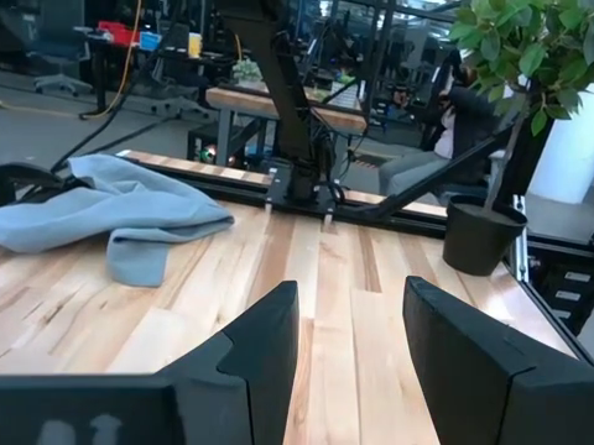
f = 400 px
From where the picture was taken, the spot at (233,78) is about 2.22 meters away.
From the viewpoint, the spot at (1,120) is farther than the spot at (530,92) by approximately 3.25 meters.
The 3D distance between the spot at (404,334) and the spot at (530,92) comes to 0.37 meters.
The nearer to the camera, of the spot at (404,334) and the spot at (119,67), is the spot at (404,334).
The spot at (175,162) lies at roughly 0.85 meters from the camera.
The spot at (95,31) is at a depth of 4.37 meters.
Measured in 3D, the distance from the spot at (175,162) to the spot at (1,120) is 3.91 meters.
The 3D distance between the spot at (233,78) and the spot at (119,67) comes to 3.07 meters.
